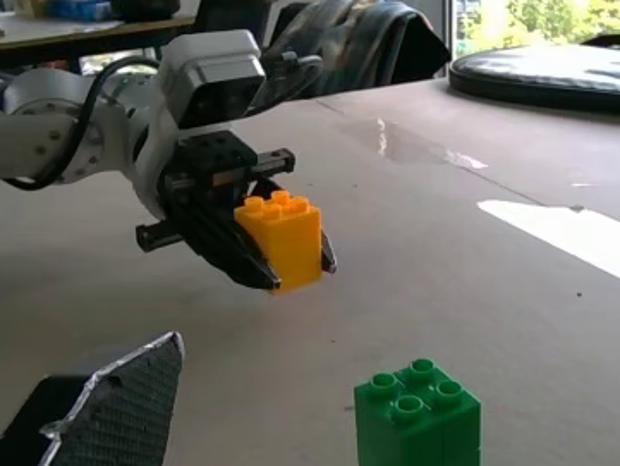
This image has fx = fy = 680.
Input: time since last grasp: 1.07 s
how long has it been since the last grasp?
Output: 1.07 s
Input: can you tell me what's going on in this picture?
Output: a robot arm is holding an orange toy brick above a table, with a green toy brick in the foreground and part of another gripper at the lower left.
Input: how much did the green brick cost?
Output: i can't tell its price from the photo.
Input: How far is the held yellow cube near (282,236) from me, looking through this camera in inches? Round it. Number only.
Output: 14
Input: Say the depth of the green cube near (416,435). Use inches. Round it. Number only.
Output: 8
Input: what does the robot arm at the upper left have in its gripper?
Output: it's holding an orange toy brick with studs on top.
